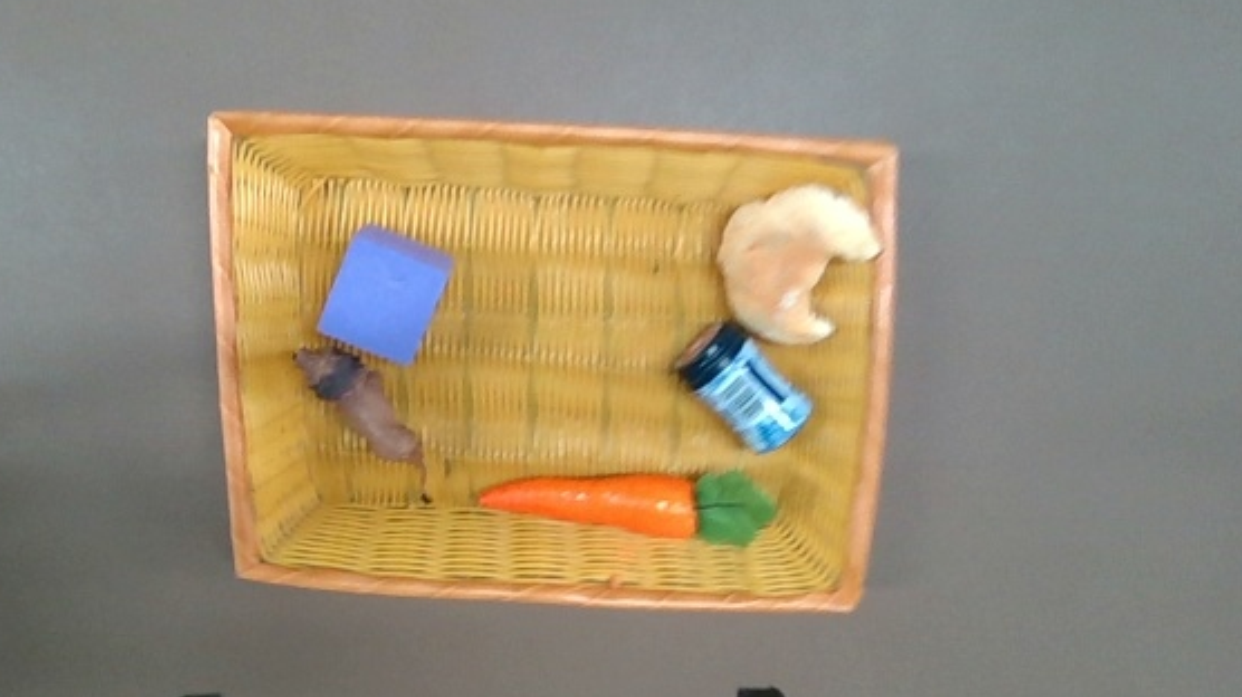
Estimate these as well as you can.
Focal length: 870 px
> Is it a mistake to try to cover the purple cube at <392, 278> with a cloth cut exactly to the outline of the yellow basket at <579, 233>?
no
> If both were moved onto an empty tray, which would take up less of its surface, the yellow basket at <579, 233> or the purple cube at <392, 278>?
the purple cube
